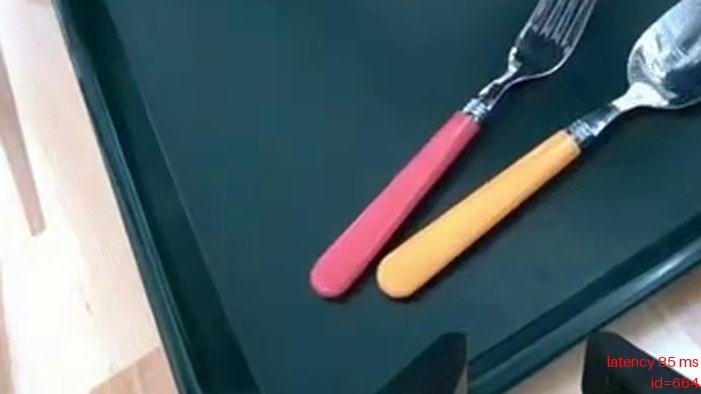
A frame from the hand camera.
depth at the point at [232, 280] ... 0.302 metres
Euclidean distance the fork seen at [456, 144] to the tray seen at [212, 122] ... 0.136 metres
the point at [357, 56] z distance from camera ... 0.339 metres
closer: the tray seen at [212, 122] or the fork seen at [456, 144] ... the fork
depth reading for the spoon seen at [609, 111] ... 0.260 metres
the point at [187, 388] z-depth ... 0.261 metres
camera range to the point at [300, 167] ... 0.319 metres
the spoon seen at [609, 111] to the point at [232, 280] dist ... 0.178 metres
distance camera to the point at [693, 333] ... 0.213 metres
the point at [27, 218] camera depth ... 0.377 metres
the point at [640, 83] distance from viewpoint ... 0.259 metres
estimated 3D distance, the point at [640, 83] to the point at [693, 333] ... 0.105 metres
